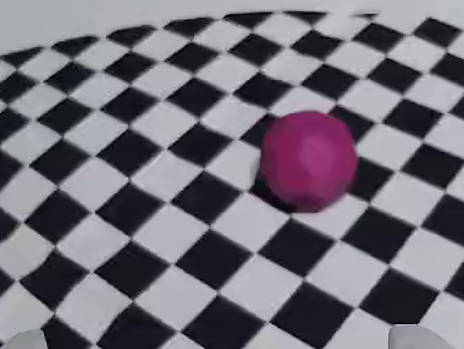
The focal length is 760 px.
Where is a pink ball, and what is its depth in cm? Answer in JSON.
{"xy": [309, 153], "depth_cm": 25.0}
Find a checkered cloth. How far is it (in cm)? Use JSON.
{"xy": [65, 188], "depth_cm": 27.6}
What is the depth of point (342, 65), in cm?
32.7
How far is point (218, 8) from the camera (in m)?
0.358
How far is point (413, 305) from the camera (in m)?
0.243
